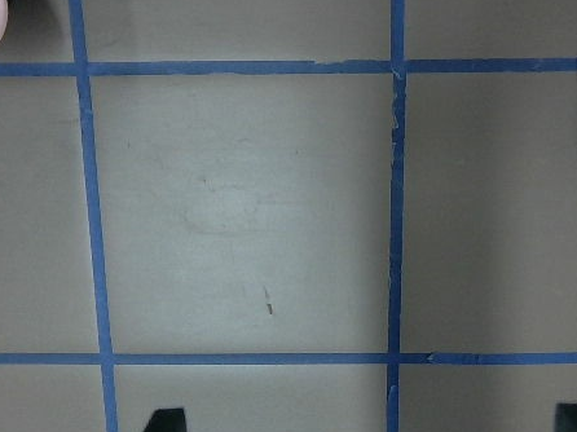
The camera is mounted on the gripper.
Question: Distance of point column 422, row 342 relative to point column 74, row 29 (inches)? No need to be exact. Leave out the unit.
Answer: 14

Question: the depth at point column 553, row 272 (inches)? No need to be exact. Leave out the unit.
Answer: 19

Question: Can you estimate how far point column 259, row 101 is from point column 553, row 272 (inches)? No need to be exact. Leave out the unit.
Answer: 11

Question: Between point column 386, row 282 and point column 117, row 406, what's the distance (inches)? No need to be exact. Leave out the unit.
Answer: 10

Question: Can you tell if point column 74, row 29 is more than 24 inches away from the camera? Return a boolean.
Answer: False

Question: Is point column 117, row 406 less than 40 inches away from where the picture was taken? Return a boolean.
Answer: True

